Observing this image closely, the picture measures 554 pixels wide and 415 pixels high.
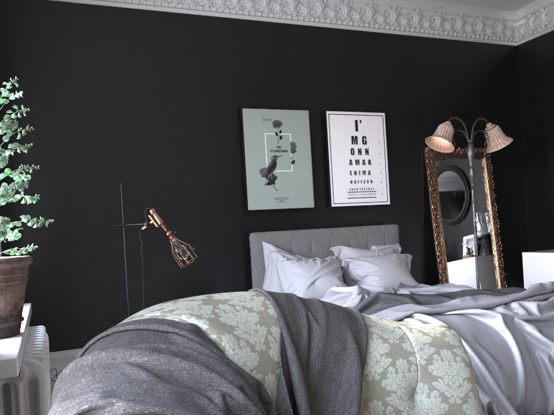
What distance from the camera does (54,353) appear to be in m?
5.02

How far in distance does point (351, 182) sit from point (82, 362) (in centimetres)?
537

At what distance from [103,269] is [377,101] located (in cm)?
355

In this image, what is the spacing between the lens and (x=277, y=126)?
595cm

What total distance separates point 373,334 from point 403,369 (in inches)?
5.3

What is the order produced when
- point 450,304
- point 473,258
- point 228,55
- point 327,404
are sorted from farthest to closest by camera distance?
point 473,258
point 228,55
point 450,304
point 327,404

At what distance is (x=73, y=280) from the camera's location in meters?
5.13

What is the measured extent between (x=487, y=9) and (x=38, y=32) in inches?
205

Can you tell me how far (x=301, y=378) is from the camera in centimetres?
137

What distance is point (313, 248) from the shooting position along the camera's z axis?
5889 mm

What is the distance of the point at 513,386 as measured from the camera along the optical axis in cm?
334

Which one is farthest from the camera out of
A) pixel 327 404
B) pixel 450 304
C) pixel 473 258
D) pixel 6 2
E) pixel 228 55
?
pixel 473 258

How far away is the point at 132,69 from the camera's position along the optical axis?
215 inches

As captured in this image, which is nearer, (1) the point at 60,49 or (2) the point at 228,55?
(1) the point at 60,49

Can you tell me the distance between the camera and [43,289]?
503 centimetres

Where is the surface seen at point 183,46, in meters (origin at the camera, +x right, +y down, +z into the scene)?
(-0.93, -1.60, 5.67)

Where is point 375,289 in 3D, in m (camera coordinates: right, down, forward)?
(0.86, 0.72, 4.86)

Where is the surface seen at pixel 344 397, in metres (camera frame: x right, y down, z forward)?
(0.18, 0.51, 1.47)

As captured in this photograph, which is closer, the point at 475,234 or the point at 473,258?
the point at 475,234

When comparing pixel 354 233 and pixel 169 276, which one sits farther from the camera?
pixel 354 233

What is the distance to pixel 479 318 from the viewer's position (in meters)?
3.69

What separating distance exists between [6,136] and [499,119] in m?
6.26

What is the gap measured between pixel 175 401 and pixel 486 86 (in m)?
7.08
